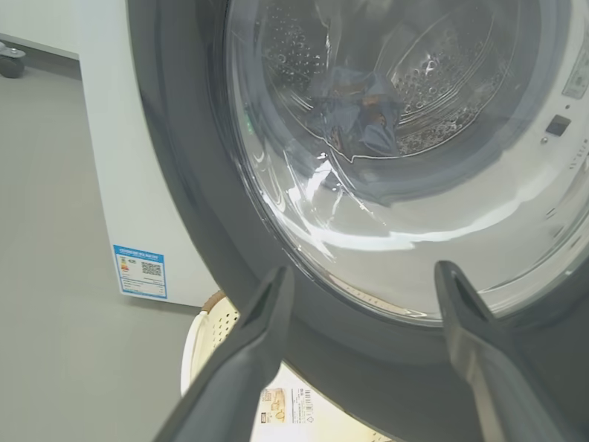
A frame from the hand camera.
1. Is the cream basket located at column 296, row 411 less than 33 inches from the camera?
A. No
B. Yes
B
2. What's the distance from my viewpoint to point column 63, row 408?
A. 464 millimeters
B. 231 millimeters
A
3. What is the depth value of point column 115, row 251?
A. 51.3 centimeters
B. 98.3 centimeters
A
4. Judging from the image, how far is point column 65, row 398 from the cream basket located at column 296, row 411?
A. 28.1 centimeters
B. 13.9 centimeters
A
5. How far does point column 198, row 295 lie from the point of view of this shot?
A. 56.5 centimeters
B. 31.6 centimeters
A
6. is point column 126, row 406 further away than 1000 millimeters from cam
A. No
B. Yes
A
